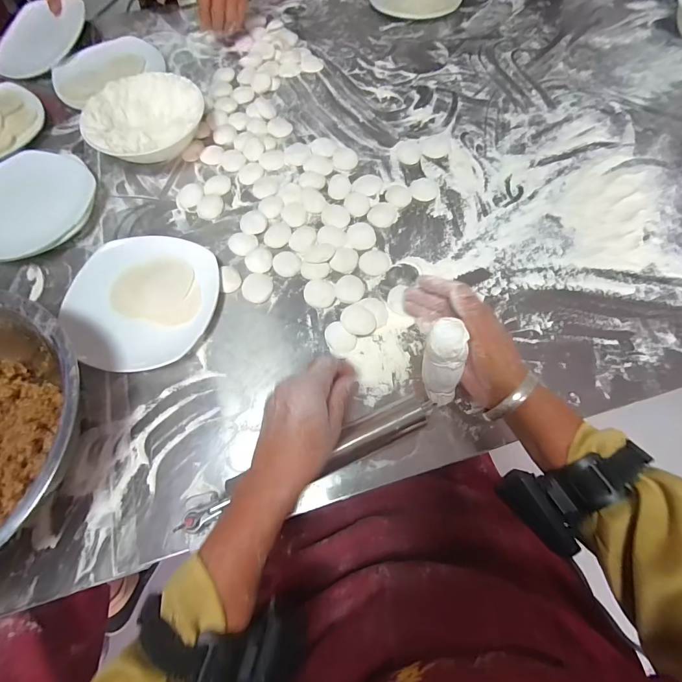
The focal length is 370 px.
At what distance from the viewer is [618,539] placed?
0.261m

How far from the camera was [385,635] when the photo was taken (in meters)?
0.298

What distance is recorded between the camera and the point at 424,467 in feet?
1.249

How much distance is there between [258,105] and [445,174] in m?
0.321

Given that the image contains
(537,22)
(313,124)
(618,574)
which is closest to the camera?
(618,574)

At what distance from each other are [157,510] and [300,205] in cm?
40.3

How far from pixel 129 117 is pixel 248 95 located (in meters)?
0.187

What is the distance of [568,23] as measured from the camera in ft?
2.284

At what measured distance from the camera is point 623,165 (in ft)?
1.755

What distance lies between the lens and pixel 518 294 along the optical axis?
455 mm

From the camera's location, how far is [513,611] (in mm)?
306

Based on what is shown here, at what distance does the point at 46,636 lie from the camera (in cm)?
44.2

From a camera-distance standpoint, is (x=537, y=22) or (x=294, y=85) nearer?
(x=294, y=85)

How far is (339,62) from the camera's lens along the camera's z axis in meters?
0.647

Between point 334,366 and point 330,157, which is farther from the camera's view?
point 330,157

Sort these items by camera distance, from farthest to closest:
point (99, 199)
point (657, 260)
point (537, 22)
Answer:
point (537, 22) > point (99, 199) > point (657, 260)

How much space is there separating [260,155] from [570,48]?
1.947 ft

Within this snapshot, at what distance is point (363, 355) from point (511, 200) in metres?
0.318

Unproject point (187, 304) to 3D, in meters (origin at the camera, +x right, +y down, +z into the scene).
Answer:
(-0.186, -0.044, 0.444)

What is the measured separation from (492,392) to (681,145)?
1.805 ft

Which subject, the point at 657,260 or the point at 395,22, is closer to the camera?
the point at 657,260

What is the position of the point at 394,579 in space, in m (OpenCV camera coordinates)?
(0.052, 0.231, 0.355)

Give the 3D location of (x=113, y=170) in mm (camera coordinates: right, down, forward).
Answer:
(-343, -257, 552)
